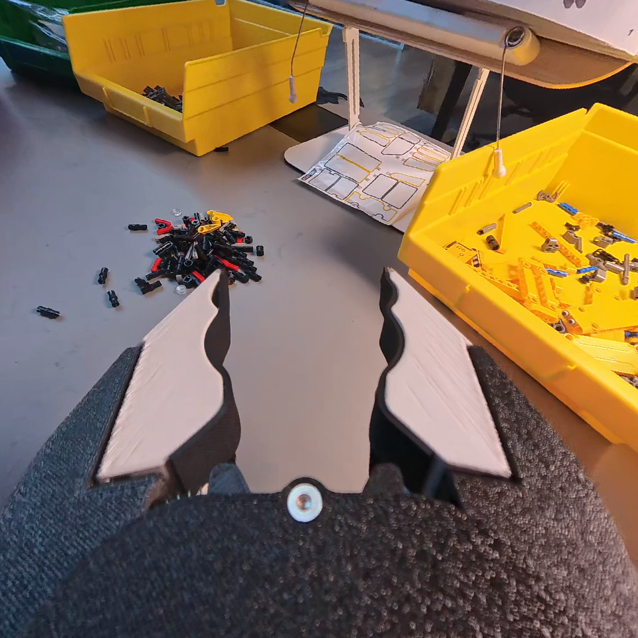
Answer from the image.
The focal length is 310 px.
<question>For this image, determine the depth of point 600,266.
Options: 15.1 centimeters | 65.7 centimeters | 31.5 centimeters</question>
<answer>31.5 centimeters</answer>
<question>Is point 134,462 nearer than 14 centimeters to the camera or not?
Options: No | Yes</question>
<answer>Yes</answer>
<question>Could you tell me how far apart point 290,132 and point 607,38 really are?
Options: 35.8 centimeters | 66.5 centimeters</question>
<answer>35.8 centimeters</answer>
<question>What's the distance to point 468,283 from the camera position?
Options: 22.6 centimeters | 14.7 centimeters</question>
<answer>22.6 centimeters</answer>
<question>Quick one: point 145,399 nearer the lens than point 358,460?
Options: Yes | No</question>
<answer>Yes</answer>
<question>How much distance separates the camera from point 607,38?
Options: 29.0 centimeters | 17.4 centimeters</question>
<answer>17.4 centimeters</answer>
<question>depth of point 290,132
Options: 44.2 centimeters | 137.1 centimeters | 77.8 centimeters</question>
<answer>44.2 centimeters</answer>
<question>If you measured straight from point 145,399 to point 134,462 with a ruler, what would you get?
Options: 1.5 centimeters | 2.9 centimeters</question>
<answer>1.5 centimeters</answer>
